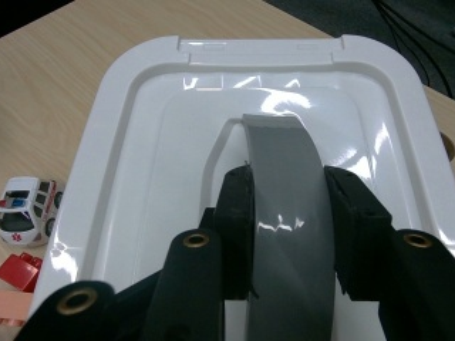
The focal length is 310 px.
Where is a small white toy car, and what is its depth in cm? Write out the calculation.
Position in the image: (31, 195)
Opposite edges: (16, 245), (36, 177)
Apparent size = √((36 - 16)² + (245 - 177)²) = 71 px
Actual size ≈ 6.3 cm
Distance = focal length · actual size / apparent size = 310 · 6.3 / 71 = 27.5 cm
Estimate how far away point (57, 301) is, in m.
0.06
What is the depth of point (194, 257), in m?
0.07
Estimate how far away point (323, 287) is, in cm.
9.1
